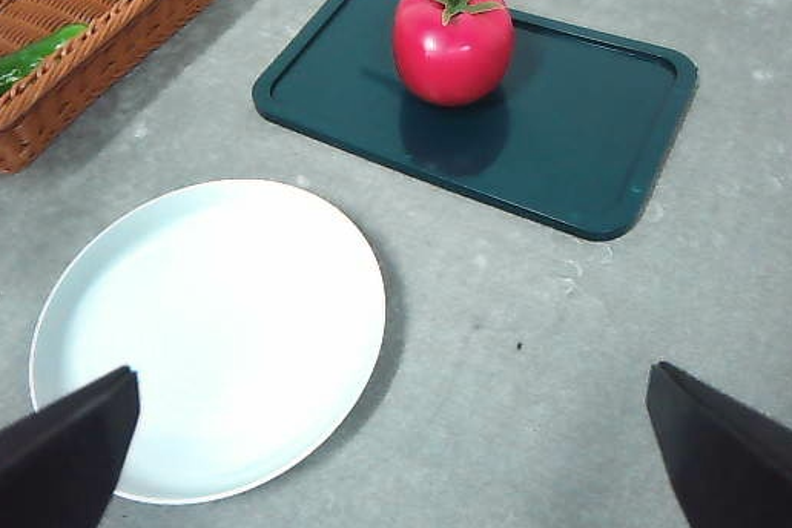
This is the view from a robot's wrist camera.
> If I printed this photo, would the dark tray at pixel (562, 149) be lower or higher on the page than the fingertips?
The dark tray at pixel (562, 149) is higher in the photo.
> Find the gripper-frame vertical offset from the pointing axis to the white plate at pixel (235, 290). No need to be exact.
You'd move 10 centimetres down.
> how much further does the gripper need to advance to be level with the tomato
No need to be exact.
About 32 centimetres.
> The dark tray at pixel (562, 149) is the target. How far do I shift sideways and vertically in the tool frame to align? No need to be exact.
Go 11 centimetres right and 4 centimetres down.
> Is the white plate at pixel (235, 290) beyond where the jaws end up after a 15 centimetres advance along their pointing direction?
Yep.
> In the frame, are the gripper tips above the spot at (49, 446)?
Yep.
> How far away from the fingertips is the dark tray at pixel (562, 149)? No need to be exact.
About 33 centimetres from the dark tray.
